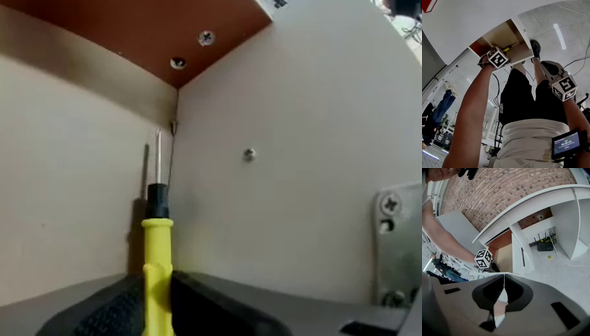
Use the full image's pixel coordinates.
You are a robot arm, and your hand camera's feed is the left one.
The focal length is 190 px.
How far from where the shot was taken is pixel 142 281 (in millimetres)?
95

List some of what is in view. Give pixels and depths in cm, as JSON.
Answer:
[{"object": "yellow-handled screwdriver", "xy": [157, 282], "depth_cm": 9.8}]

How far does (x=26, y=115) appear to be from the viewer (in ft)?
0.243

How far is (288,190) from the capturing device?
0.086m

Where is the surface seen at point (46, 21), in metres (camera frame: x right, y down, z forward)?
(-0.104, -0.107, 0.086)

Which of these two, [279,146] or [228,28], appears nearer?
[279,146]

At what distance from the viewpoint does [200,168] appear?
12.3 cm

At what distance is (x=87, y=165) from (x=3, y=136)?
0.164 ft

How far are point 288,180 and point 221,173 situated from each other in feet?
0.120

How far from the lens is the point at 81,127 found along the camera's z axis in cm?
9.8

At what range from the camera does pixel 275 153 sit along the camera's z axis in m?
0.095

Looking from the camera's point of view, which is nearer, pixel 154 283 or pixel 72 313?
pixel 72 313

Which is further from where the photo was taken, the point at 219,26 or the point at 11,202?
the point at 219,26

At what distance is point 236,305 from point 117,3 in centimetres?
17.2

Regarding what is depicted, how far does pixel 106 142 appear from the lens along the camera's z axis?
10.9 centimetres

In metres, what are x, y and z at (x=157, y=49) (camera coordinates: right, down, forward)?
(-0.035, -0.089, 0.130)

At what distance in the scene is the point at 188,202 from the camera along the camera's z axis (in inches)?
4.74
